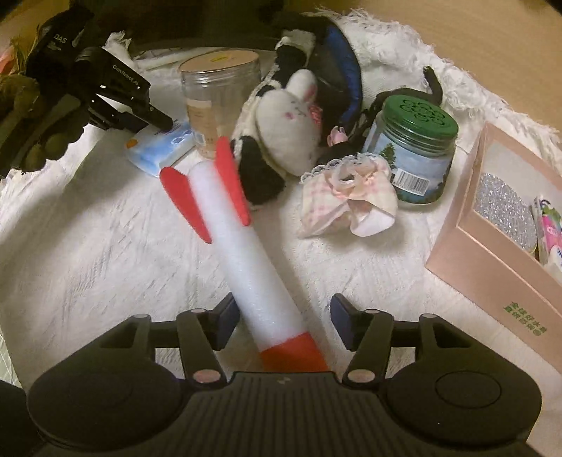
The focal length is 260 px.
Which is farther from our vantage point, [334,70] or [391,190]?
[334,70]

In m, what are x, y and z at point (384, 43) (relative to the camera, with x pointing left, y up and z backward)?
(-0.126, 0.247, -0.239)

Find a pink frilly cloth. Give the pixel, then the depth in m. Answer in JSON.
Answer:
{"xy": [347, 200], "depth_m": 0.148}

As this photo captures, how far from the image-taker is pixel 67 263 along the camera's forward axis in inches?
6.57

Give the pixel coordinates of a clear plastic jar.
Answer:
[217,102]

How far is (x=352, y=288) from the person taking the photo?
0.17 m

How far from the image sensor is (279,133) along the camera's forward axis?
172 mm

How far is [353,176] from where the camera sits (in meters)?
0.15

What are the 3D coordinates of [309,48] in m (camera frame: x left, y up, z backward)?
(-0.024, 0.174, -0.188)

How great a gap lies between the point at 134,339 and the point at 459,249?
182 millimetres

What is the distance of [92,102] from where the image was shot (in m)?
0.19

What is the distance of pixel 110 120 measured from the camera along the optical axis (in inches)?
8.98

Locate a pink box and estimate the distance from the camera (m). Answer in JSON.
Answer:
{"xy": [491, 239], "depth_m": 0.124}

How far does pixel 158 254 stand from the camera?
0.18m

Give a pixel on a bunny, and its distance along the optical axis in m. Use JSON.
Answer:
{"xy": [291, 123], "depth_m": 0.171}

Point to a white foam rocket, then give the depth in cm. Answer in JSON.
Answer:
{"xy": [246, 253], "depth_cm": 13.5}

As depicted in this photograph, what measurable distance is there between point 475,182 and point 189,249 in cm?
21.3

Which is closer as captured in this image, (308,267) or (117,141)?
(308,267)

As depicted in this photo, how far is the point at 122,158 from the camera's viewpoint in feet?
0.82

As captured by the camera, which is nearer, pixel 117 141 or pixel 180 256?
pixel 180 256

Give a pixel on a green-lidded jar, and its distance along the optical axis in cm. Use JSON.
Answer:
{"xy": [414, 155], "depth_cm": 16.2}

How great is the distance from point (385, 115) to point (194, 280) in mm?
181

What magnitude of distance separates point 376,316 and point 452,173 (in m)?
0.23
